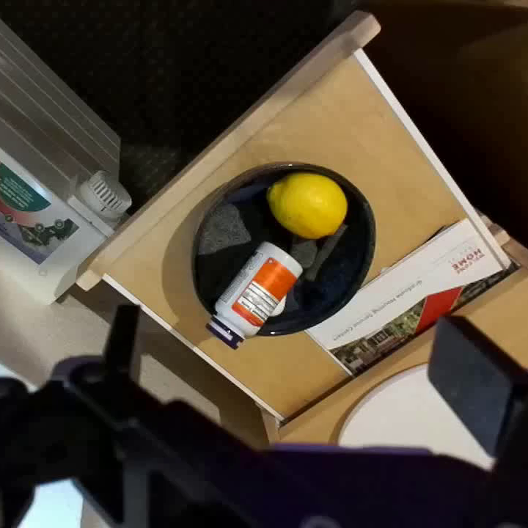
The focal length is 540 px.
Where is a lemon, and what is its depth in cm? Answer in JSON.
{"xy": [305, 195], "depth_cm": 50.0}
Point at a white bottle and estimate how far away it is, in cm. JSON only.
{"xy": [246, 305], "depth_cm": 52.8}
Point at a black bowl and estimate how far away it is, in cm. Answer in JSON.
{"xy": [321, 295], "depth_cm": 59.2}
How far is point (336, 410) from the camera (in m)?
0.693
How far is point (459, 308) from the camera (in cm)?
64.0
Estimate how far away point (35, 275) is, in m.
0.703
